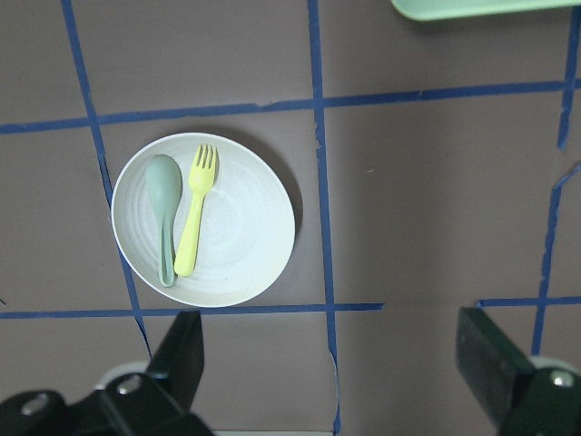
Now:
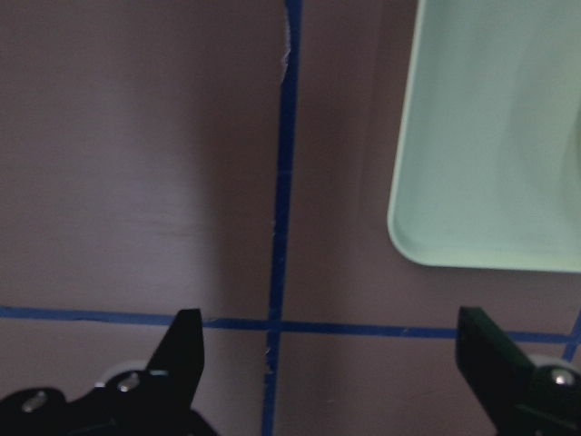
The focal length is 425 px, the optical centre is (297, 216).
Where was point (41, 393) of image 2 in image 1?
on the gripper
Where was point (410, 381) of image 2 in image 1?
[434, 144]
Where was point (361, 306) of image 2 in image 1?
[382, 76]
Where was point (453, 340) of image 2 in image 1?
[462, 98]
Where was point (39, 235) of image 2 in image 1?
[152, 48]
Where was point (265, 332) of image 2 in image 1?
[312, 110]
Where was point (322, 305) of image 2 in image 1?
[352, 79]
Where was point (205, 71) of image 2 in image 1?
out of view
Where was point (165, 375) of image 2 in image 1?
on the gripper
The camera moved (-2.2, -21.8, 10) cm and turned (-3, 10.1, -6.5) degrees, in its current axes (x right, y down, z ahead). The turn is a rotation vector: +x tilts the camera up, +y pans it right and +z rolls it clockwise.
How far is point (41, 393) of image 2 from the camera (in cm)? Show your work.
Match in image 1: it moves with the camera, so can't triangulate
Depth ≈ 9.6 cm
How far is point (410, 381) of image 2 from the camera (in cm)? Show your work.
Match in image 1: (434, 144)
Lens distortion: small
With the camera's turn undone = (434, 144) rotated by (3, -10.1, 6.5) degrees = (364, 136)
Parallax in y = 136 - 381 = -245 px
Pixels from centre = 136 - 216 = -80 px
Depth = (focal length × move down - pixels from centre × move ahead) / parallax = (425 × (-21.8) - (-80) × 10) / (-245) = (-9265 - (-800)) / (-245) = -8465 / (-245) = 34.6 cm
